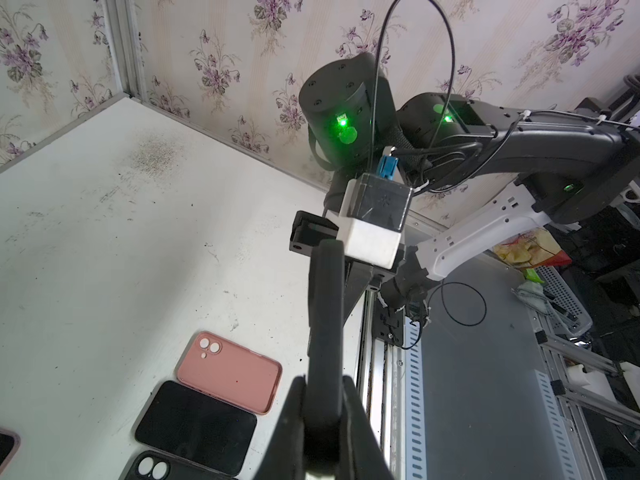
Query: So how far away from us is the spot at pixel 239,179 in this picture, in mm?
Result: Roughly 660 mm from the viewpoint.
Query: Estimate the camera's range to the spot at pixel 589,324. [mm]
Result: 1185 mm, roughly.
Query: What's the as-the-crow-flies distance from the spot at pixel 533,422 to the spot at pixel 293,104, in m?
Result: Just about 0.879 m.
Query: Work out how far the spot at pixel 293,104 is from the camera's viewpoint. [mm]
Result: 690 mm.
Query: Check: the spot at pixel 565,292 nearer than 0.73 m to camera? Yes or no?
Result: No.
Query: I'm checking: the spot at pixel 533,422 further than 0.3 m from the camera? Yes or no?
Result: Yes.
